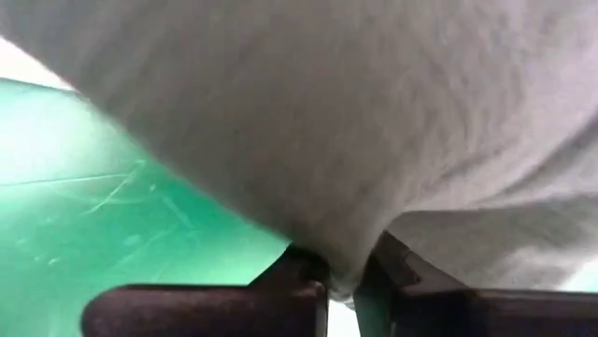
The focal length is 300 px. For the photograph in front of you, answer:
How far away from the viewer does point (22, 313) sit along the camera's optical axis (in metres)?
0.10

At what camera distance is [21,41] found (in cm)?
8.8

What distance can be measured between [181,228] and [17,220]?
0.160 feet

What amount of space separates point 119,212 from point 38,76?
0.05m

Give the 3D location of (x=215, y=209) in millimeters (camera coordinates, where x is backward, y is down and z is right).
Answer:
(-120, 15, -34)

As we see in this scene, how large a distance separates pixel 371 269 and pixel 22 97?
4.46 inches

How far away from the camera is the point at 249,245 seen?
12.7cm

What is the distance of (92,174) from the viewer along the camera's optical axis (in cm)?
10.1

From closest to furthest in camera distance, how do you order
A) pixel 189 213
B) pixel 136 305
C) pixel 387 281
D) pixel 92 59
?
1. pixel 136 305
2. pixel 387 281
3. pixel 92 59
4. pixel 189 213

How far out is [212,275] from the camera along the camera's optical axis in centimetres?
12.1

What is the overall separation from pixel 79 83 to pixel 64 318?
0.256ft

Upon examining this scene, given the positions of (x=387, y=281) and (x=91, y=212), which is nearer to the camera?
(x=387, y=281)

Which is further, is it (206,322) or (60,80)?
(60,80)

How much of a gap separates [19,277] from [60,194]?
2.9cm

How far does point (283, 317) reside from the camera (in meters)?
0.04

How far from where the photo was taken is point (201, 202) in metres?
0.12

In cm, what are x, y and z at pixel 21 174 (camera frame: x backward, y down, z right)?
(-9.3, 0.1, -8.7)

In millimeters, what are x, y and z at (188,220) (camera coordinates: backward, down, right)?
(-116, 19, -44)

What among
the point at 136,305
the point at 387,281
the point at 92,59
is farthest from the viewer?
the point at 92,59

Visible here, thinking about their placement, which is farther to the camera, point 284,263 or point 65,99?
point 65,99

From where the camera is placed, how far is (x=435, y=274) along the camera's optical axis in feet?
0.20

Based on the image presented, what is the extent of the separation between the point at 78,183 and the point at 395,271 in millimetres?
102

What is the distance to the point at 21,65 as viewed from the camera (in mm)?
90
